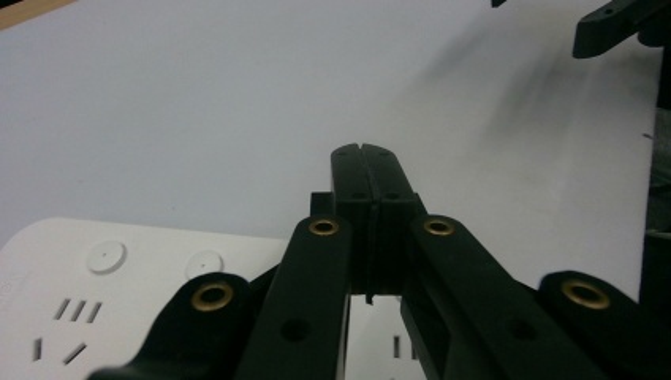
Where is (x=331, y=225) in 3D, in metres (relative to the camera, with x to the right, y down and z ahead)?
(-0.001, 0.008, 0.076)

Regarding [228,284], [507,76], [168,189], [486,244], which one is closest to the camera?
[228,284]

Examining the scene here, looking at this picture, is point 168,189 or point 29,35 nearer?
point 168,189

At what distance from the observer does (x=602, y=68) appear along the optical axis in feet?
0.92

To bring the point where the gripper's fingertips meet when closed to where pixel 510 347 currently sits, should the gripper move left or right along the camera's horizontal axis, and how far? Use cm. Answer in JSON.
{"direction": "right", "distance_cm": 1.9}

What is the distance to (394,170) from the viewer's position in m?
0.10

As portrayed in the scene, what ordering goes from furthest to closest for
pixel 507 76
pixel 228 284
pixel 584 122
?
1. pixel 507 76
2. pixel 584 122
3. pixel 228 284

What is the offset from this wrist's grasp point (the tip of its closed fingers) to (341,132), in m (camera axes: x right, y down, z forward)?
(-0.001, -0.035, 0.126)

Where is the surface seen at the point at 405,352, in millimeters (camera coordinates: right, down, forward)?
(25, 58, 122)

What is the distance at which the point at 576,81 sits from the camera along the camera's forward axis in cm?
27.1

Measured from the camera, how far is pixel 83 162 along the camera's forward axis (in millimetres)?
216

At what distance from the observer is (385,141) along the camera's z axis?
0.750 ft

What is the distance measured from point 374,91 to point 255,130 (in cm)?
9.5

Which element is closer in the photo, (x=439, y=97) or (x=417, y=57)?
(x=439, y=97)

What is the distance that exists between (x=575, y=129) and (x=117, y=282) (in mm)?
285

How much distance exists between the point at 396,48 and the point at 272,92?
11.9 centimetres

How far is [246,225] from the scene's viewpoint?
0.19 metres

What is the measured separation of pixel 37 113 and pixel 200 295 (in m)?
0.27

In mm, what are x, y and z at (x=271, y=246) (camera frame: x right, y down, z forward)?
(-28, 24, 148)

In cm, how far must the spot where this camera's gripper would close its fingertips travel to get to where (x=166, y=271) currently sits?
8.9

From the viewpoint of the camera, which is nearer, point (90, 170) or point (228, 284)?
point (228, 284)

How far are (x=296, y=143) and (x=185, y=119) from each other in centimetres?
8.3

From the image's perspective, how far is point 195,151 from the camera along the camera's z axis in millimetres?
222

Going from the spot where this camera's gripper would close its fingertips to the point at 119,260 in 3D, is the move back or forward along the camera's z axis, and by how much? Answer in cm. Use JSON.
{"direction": "forward", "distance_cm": 3.4}

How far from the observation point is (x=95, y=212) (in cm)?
19.3

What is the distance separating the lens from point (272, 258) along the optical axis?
14.4cm

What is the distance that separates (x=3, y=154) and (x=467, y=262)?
0.940 ft
